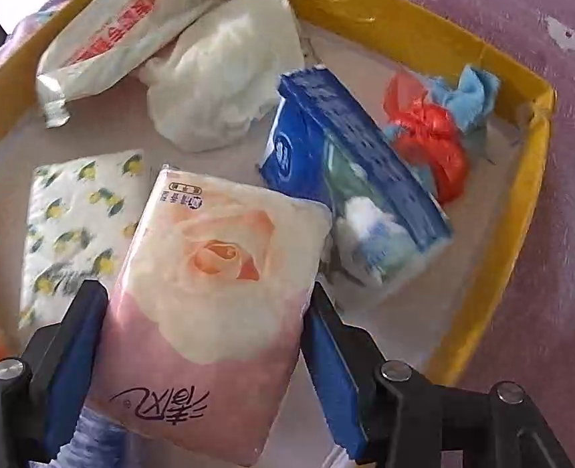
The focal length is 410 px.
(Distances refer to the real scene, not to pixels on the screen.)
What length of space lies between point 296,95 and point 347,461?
5.00 inches

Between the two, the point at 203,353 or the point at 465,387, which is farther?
the point at 465,387

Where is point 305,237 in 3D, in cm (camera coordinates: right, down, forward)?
(0.5, 0.1, 11.0)

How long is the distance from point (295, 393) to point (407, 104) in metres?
0.12

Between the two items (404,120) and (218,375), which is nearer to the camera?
(218,375)

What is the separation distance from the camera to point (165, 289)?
3.93 inches

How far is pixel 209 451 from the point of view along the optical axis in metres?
0.09

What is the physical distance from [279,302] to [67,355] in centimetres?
5.3

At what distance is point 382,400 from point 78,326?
69 mm

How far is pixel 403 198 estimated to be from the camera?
11.1cm

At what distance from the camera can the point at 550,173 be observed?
0.561 feet

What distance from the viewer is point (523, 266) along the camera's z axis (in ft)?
0.52

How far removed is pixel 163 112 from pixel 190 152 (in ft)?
0.07

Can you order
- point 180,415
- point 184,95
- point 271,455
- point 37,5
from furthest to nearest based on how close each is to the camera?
point 37,5 > point 184,95 > point 271,455 > point 180,415

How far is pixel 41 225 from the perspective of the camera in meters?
0.14

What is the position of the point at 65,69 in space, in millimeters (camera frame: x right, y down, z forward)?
(-93, -70, 147)

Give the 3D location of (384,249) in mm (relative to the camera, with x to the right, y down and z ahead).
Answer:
(26, 5, 109)

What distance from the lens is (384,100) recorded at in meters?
0.18

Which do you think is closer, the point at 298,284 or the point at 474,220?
the point at 298,284

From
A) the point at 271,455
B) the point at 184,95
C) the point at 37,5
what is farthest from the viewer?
the point at 37,5

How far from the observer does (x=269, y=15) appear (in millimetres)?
169

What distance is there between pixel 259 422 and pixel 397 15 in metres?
0.17

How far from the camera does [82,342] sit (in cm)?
8.5
